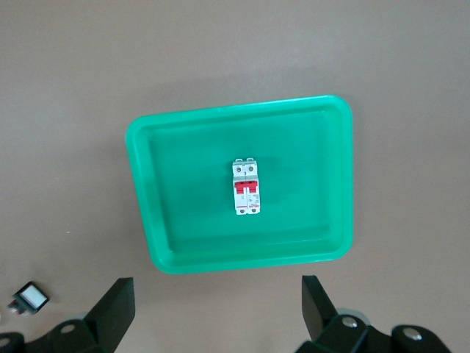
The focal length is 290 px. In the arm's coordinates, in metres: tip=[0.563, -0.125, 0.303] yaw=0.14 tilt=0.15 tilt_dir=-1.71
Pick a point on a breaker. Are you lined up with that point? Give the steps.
Breaker: at (245, 169)
Spot straight below the gripper: (234, 173)
Offset right in the image ≈ 0.017 m
Offset up in the image ≈ 0.005 m
Image right, in the arm's axes = (cos(yaw), sin(yaw)) = (cos(0.14), sin(0.14)) = (0.990, 0.140)
Image up, in the arm's axes = (-sin(yaw), cos(yaw)) = (-0.140, 0.990)
Move = offset right · image right + offset up · image up = 0.017 · (0.990, 0.140) + 0.005 · (-0.140, 0.990) = (0.016, 0.007) m
Target = tip + move = (0.563, -0.125) + (0.016, 0.007) = (0.579, -0.118) m
Length of the move = √(0.016² + 0.007²) = 0.017 m
Lined up (within 0.02 m)? 0.017 < 0.02, so yes
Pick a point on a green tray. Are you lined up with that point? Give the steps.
Green tray: at (183, 152)
Spot straight below the gripper: (234, 173)
Offset right in the image ≈ -0.082 m
Offset up in the image ≈ 0.024 m
Image right, in the arm's axes = (cos(yaw), sin(yaw)) = (cos(0.14), sin(0.14)) = (0.990, 0.140)
Image up, in the arm's axes = (-sin(yaw), cos(yaw)) = (-0.140, 0.990)
Move = offset right · image right + offset up · image up = -0.082 · (0.990, 0.140) + 0.024 · (-0.140, 0.990) = (-0.085, 0.012) m
Target = tip + move = (0.563, -0.125) + (-0.085, 0.012) = (0.478, -0.113) m
Length of the move = √((-0.085)² + 0.012²) = 0.086 m
Lined up (within 0.02 m)? 0.086 ≥ 0.02, so no
